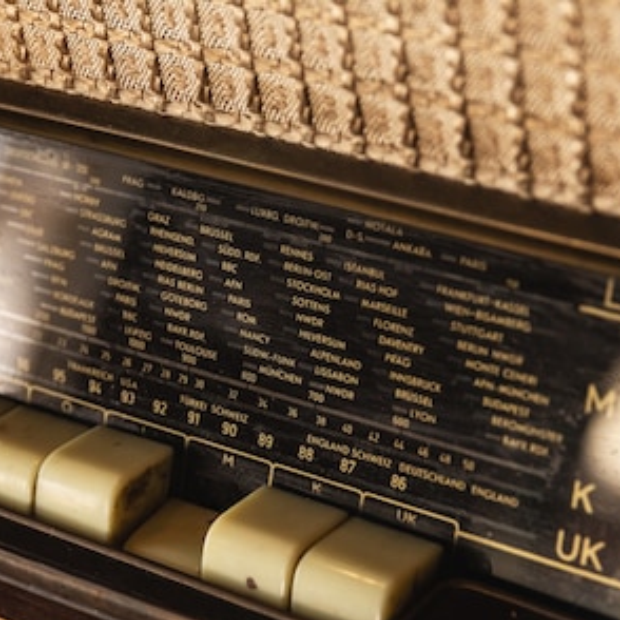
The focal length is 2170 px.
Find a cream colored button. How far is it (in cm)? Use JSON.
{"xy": [359, 578], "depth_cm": 37.1}
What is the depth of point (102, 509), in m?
0.394
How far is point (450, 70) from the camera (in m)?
0.355
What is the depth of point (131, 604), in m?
0.385
